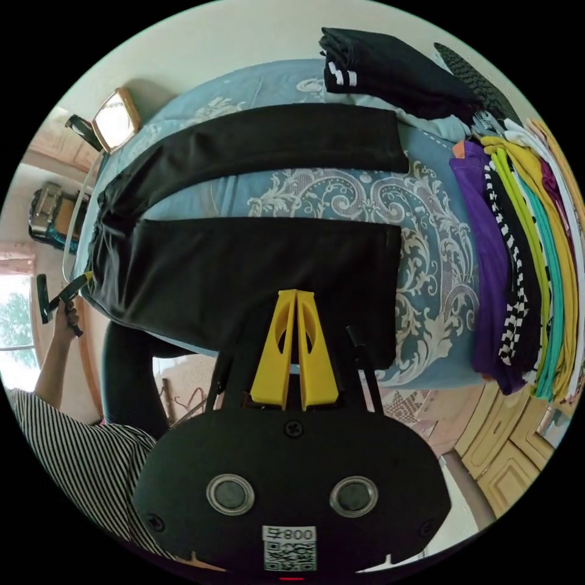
Input: How far from the surface at <250, 283> is the surface at <384, 154>?
1. 747 mm
2. 269 mm
3. 448 mm
Output: 2. 269 mm
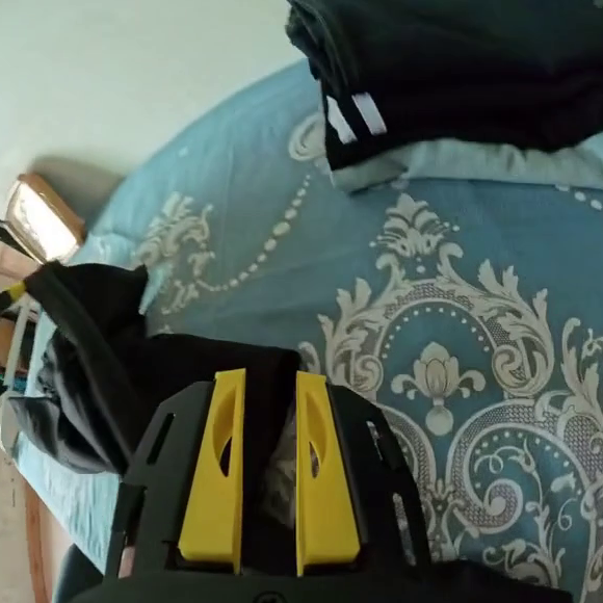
Input: How far from the surface at <228, 272> is the surface at <416, 201>?
1. 197 mm
2. 52 mm
3. 101 mm
Output: 1. 197 mm
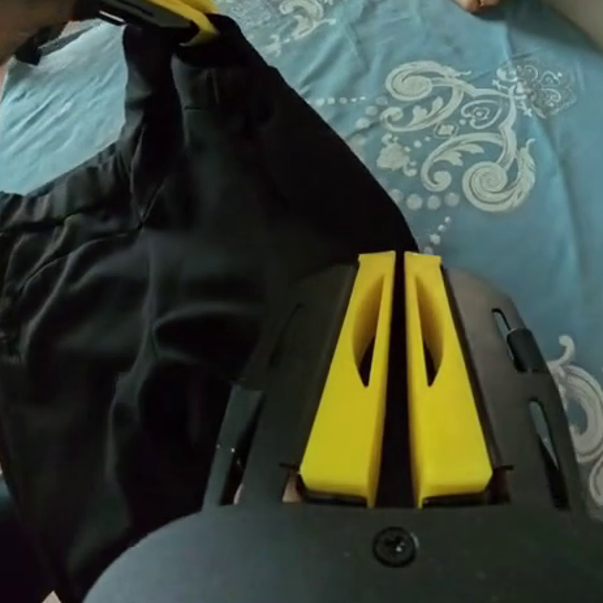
Input: How far from the surface at <203, 276> is the surface at <142, 336>?
1. 113 mm
2. 168 mm
3. 249 mm
4. 76 mm
Output: 4. 76 mm
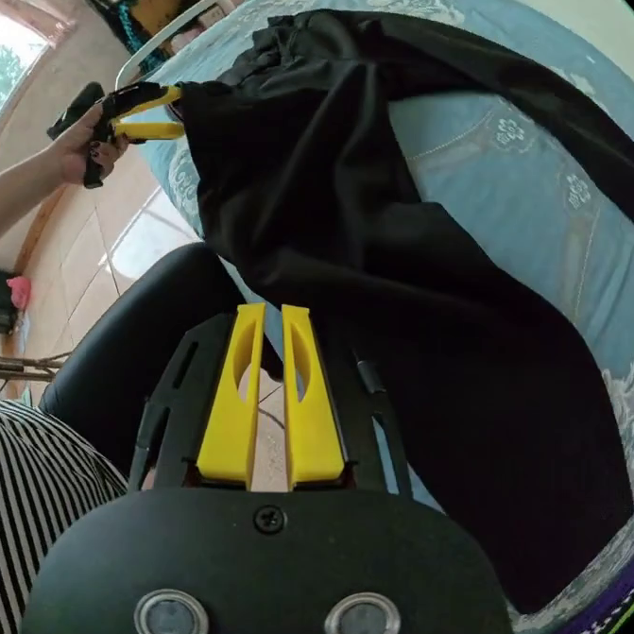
Input: How far from the surface at <287, 118> is the surface at <417, 180>?
1. 178 mm
2. 277 mm
3. 115 mm
Output: 1. 178 mm
